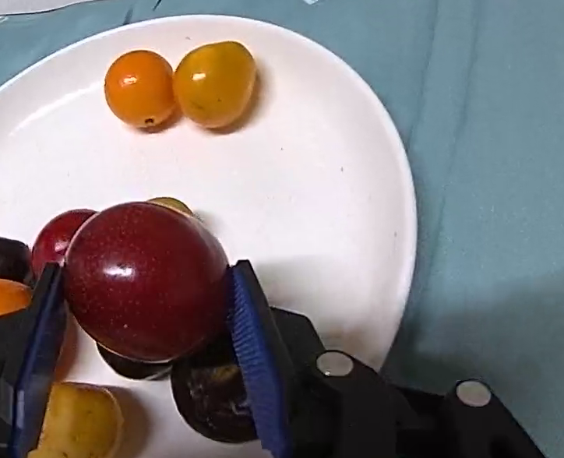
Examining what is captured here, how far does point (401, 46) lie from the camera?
0.743 ft

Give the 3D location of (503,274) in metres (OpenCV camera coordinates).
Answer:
(0.080, 0.018, 0.158)

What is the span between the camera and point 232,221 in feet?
0.653

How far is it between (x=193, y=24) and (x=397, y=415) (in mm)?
218

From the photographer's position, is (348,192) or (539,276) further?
(348,192)

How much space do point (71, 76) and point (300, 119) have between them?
13.8 centimetres

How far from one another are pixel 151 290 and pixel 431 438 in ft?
0.223

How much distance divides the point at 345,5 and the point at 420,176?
0.126 meters

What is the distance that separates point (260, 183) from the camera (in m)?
0.206

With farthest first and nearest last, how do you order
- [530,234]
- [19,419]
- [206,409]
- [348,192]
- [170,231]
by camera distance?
[348,192]
[530,234]
[206,409]
[170,231]
[19,419]

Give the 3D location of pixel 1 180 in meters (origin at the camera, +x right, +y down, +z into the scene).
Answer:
(-0.155, -0.024, 0.233)

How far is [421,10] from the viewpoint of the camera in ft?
0.765

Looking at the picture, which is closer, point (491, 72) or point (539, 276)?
point (539, 276)

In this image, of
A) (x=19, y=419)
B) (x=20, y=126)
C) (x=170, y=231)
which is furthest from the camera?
(x=20, y=126)

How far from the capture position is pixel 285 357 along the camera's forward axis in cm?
9.0

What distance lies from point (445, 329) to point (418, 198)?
54mm

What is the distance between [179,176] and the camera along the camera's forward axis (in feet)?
0.714

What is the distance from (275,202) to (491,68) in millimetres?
118

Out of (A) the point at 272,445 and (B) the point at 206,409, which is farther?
(B) the point at 206,409

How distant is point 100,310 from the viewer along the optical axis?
10.4 centimetres

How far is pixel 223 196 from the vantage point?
0.677 ft

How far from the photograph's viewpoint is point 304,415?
0.080m

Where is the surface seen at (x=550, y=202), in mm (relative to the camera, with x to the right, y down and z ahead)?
(104, -5, 162)
